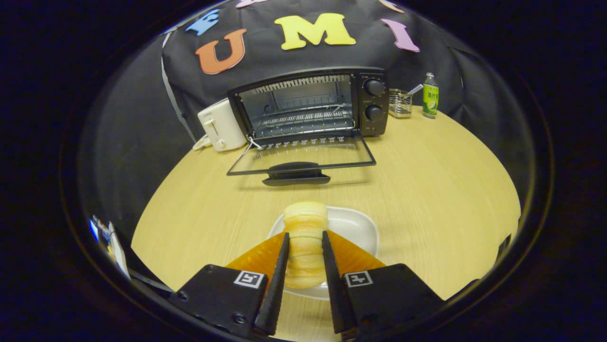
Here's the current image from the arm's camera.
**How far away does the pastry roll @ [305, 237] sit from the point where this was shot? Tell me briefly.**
The depth at the pastry roll @ [305, 237] is 13.0cm.

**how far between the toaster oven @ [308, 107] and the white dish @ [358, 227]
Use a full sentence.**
Going straight from the toaster oven @ [308, 107] to the white dish @ [358, 227] covers 41.5cm.

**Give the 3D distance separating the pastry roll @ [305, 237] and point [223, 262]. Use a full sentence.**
The actual distance between the pastry roll @ [305, 237] and point [223, 262] is close to 14.1cm.

